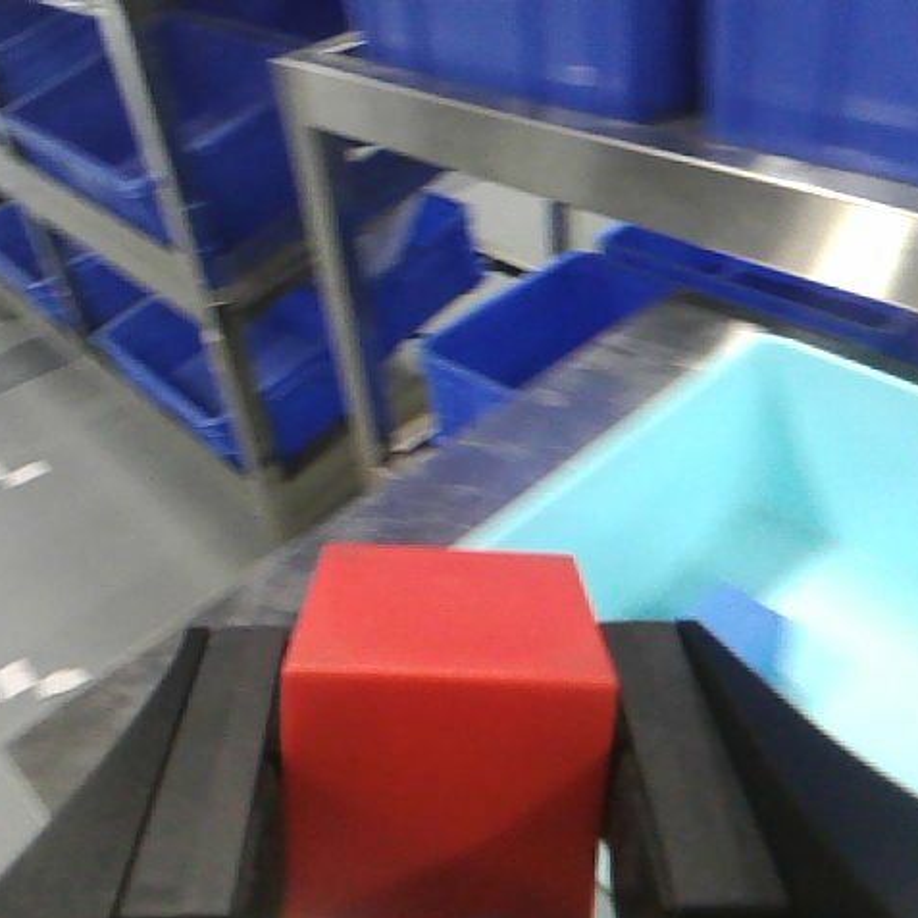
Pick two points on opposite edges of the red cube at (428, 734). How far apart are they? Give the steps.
Real size: about 3.2 cm
Opposite edges: (283, 734), (612, 734)
Apparent size = 612 - 283 = 329 px
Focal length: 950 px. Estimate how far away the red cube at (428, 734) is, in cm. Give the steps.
Depth = focal length * real size / apparent size = 950 * 3.2 / 329 = 9.2 cm
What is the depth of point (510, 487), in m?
0.544
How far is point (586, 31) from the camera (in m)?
0.671
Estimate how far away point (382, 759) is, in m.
0.093
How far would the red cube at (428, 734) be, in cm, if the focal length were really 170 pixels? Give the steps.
Depth = focal length * real size / apparent size = 170 * 3.2 / 329 = 1.7 cm
